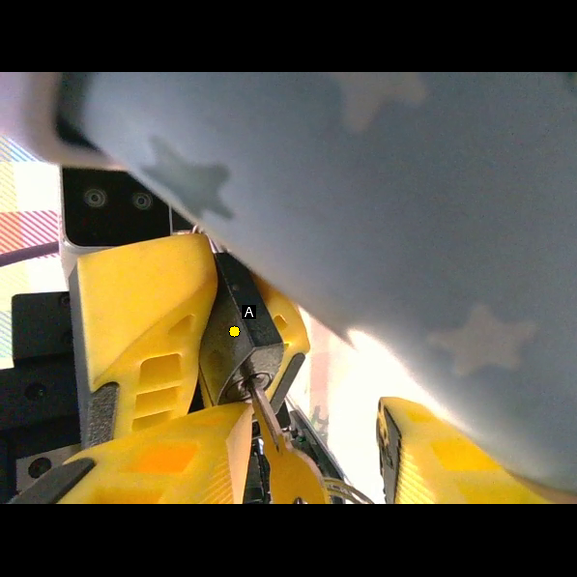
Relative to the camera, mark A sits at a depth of 81 mm.
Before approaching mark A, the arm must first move 16 mm to the left and 26 mm up.
